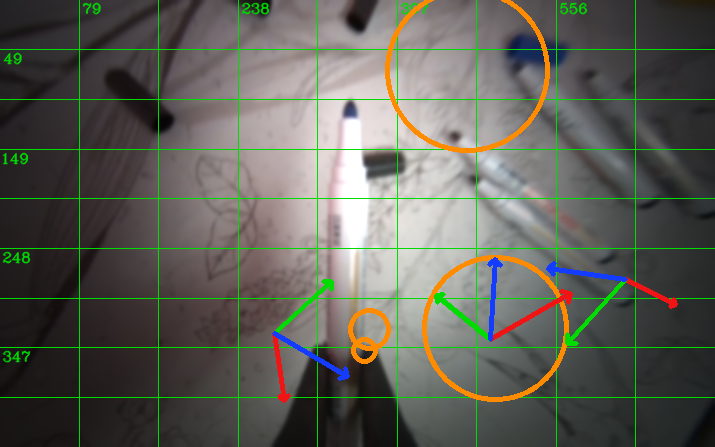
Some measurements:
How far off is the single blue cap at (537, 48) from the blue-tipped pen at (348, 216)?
0.182 meters.
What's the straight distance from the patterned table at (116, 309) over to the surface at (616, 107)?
0.344 meters.
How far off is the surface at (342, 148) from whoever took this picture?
0.079 meters.
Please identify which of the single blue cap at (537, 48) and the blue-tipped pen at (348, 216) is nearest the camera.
The blue-tipped pen.
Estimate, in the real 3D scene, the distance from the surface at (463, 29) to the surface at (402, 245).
0.144 meters.
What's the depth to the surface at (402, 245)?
0.156 meters.
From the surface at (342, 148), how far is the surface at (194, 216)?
0.108 meters.
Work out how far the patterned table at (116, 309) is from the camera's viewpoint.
0.137 meters.
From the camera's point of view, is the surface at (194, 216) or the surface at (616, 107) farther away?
The surface at (616, 107).
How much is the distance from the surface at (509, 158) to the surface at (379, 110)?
0.093 meters.
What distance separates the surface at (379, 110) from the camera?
0.160 meters.
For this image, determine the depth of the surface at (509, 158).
0.168 meters.
